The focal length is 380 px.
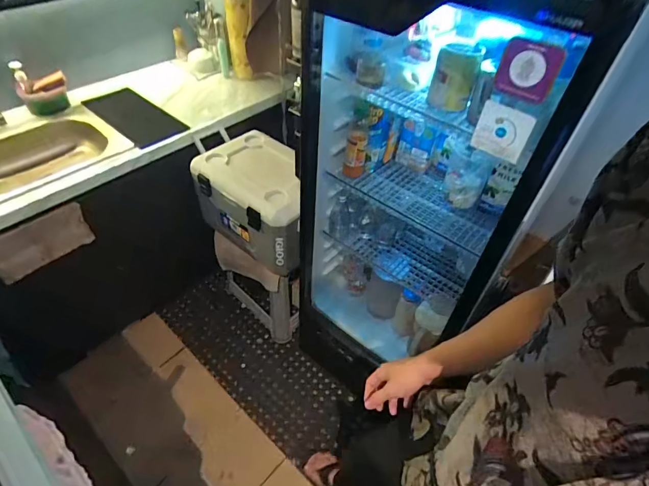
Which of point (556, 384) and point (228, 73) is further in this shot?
point (228, 73)

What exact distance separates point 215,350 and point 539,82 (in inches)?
59.57

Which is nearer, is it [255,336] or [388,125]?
[388,125]

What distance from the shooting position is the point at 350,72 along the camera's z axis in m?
0.820

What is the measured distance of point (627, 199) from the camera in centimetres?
25.0

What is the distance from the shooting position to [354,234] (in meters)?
1.158

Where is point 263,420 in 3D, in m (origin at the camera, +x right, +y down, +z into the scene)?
(-0.232, 0.670, 1.442)

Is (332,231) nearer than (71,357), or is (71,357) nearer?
(332,231)

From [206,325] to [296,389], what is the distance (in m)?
0.497

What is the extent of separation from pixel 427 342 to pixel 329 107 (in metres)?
0.718

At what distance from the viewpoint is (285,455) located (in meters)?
1.353

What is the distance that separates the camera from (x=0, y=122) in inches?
50.94

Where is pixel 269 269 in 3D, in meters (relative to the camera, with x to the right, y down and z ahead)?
(-0.196, 0.095, 1.351)

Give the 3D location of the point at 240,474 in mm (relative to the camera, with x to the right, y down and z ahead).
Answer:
(-284, 786, 1293)

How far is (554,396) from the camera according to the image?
0.273 m

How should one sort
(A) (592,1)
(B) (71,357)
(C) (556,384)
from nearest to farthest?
(C) (556,384), (A) (592,1), (B) (71,357)

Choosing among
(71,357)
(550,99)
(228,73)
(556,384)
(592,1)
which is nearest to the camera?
(556,384)

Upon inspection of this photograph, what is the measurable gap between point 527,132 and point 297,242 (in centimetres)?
84.1

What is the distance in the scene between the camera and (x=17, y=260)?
3.666 feet

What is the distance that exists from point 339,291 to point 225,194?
520mm

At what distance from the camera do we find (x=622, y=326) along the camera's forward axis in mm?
231

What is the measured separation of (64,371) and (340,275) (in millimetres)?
1140

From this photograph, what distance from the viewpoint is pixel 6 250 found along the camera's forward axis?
1.088 m
